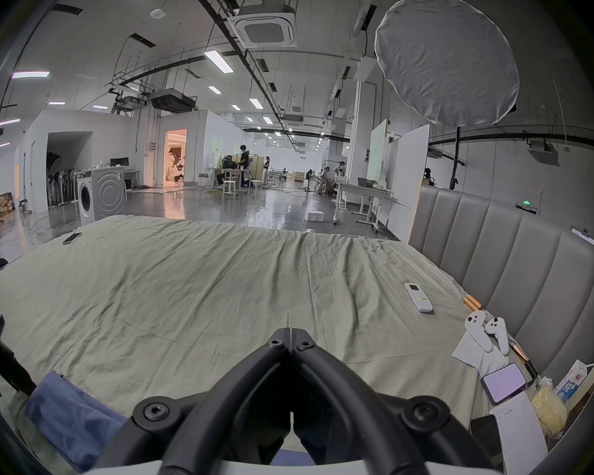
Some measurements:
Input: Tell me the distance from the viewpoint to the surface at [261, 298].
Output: about 44 centimeters
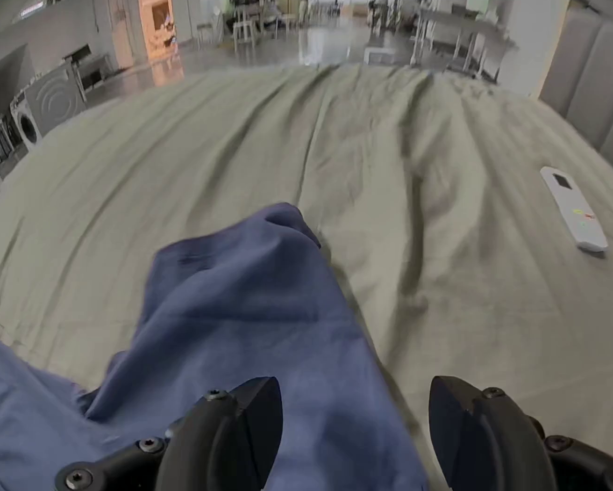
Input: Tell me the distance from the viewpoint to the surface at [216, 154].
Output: about 32 centimeters
